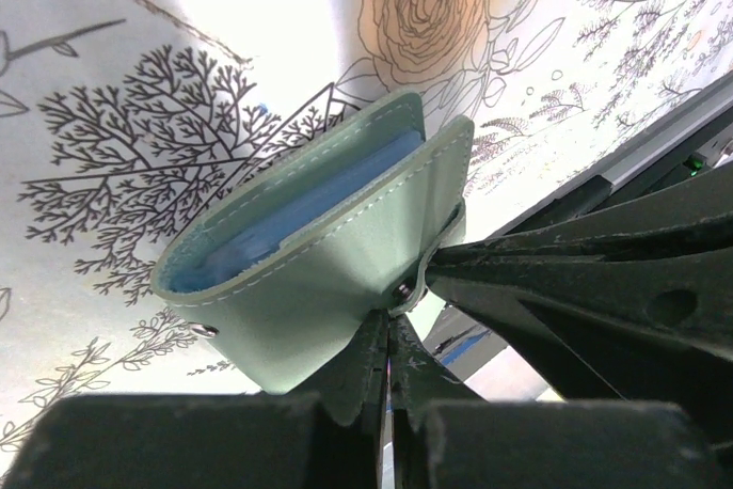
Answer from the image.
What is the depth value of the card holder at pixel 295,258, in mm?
99 millimetres
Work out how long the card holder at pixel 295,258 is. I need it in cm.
8.0 centimetres
